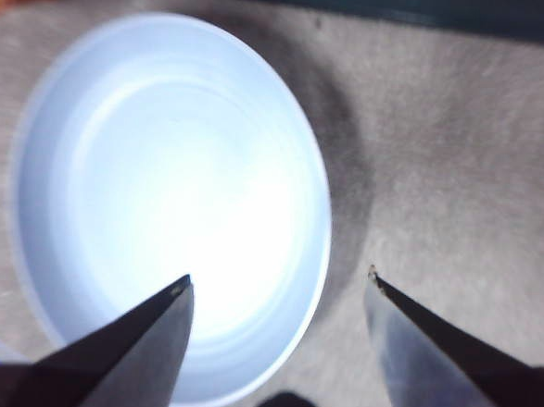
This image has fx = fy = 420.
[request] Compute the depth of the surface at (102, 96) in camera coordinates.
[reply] about 23.7 centimetres
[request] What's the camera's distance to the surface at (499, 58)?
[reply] about 16.9 centimetres
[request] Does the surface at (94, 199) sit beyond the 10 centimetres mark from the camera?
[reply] yes
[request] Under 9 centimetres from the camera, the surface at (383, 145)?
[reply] no
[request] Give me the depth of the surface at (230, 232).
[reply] about 22.5 centimetres
